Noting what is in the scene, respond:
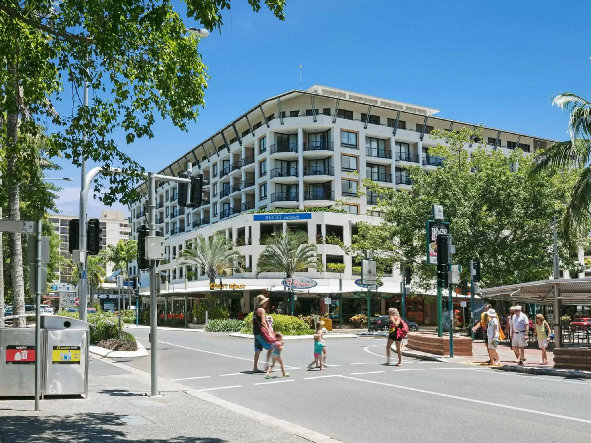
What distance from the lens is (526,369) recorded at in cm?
1612

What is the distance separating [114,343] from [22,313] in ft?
13.9

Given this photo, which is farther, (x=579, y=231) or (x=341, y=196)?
(x=341, y=196)

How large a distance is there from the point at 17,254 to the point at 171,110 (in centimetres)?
1088

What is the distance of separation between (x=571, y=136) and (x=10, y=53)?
1354cm

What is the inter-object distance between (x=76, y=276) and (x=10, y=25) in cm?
4888

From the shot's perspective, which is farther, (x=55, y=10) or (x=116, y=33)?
(x=55, y=10)

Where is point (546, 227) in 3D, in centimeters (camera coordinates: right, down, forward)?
(1459, 37, 3646)

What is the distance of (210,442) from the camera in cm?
749

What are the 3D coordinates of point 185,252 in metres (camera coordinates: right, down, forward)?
(-9.68, 2.76, 55.55)

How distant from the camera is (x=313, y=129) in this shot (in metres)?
60.1

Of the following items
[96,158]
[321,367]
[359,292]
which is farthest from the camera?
[359,292]

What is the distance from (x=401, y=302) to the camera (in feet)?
175

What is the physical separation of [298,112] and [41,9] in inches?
2047

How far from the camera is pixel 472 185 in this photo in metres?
36.1

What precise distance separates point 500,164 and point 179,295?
3207 cm

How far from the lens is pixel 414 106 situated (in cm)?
7000

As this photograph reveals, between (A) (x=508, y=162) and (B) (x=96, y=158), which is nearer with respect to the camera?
(B) (x=96, y=158)

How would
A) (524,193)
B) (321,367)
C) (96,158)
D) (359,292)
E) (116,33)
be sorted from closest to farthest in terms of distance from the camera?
(116,33) < (96,158) < (321,367) < (524,193) < (359,292)

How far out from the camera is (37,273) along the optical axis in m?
9.32

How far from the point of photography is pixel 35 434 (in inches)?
300

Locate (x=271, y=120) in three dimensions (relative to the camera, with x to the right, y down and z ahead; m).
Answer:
(-2.25, -9.64, 60.09)

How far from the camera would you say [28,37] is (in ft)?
33.2
